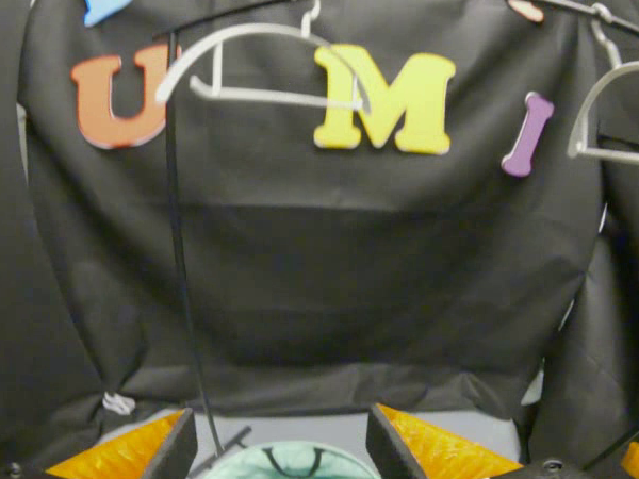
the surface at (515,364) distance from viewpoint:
36 in
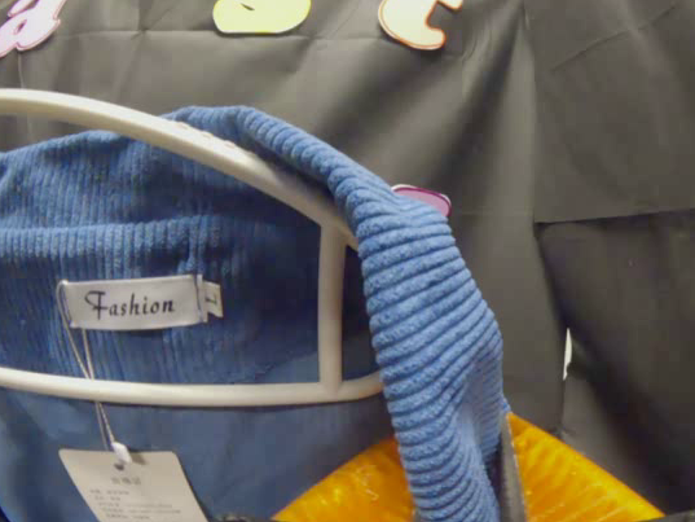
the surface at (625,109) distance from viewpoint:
21 in
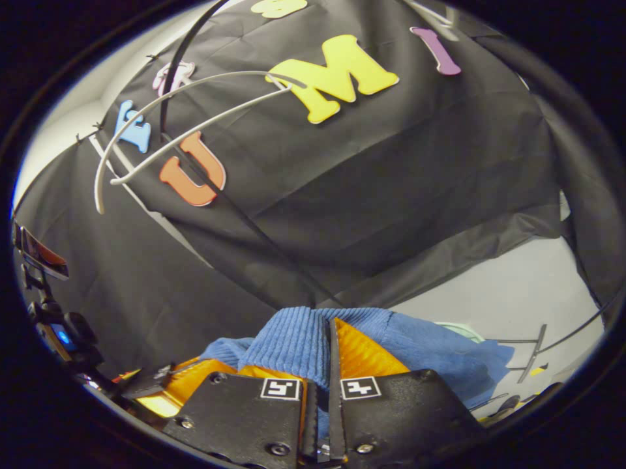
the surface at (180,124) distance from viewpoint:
21 in
